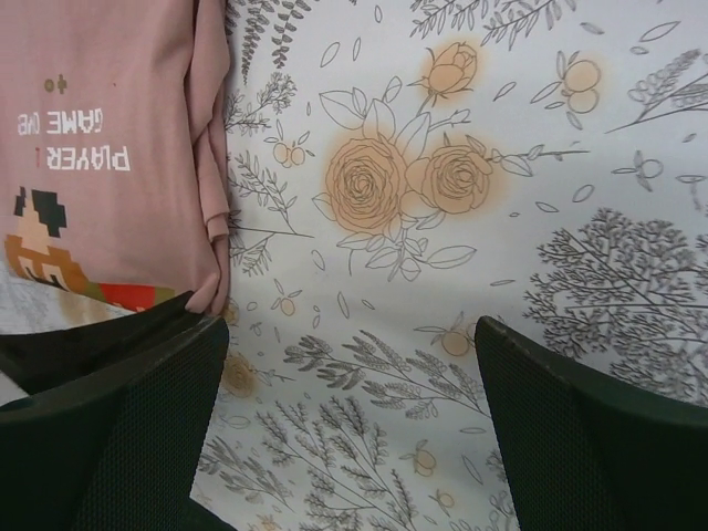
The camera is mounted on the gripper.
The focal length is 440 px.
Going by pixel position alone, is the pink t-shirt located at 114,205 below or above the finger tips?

above

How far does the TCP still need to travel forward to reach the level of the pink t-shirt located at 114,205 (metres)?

0.094

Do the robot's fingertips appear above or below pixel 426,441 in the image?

above

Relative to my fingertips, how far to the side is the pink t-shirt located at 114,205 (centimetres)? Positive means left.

12.8

